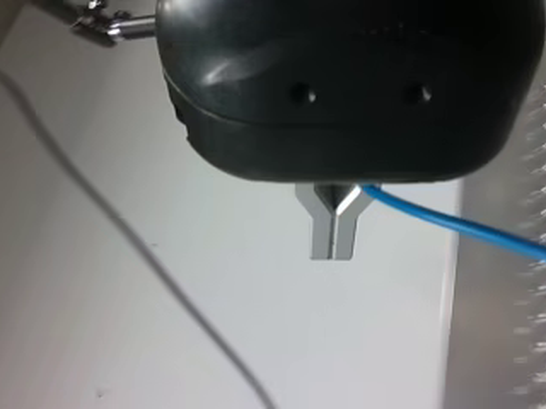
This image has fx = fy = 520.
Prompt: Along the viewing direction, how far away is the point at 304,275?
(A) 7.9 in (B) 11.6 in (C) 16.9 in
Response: (C) 16.9 in

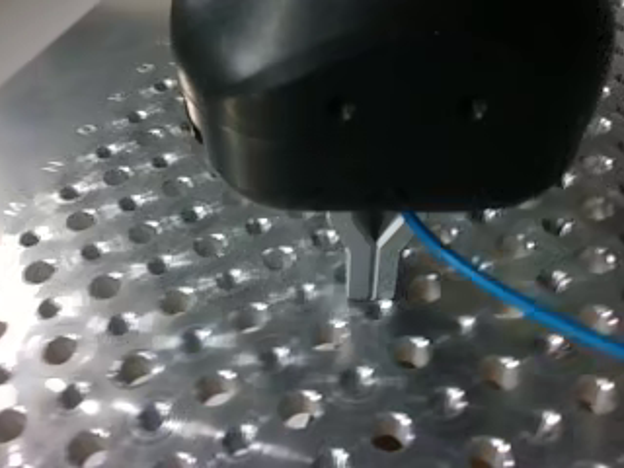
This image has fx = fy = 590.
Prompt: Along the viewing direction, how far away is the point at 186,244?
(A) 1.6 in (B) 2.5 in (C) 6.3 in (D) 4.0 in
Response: (C) 6.3 in

